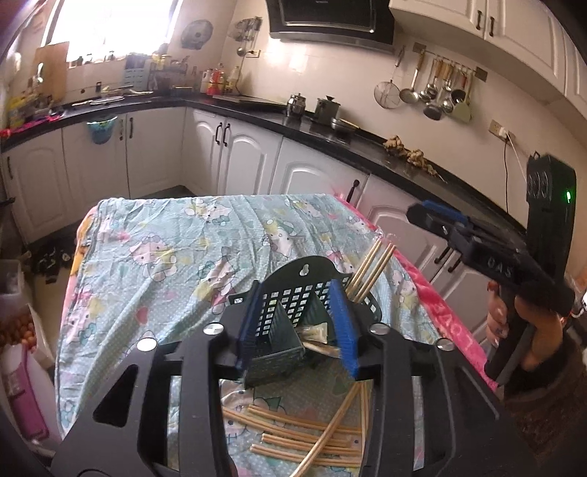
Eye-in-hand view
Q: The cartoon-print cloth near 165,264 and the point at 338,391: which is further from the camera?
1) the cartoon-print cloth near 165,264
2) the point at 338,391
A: 1) the cartoon-print cloth near 165,264
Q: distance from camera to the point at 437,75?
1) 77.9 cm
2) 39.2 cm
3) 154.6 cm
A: 1) 77.9 cm
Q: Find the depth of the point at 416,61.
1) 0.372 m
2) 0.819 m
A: 2) 0.819 m
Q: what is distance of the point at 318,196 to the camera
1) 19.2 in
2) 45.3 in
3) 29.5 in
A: 3) 29.5 in
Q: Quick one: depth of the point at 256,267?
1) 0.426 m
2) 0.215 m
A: 1) 0.426 m
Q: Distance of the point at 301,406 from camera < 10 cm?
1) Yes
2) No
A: 2) No
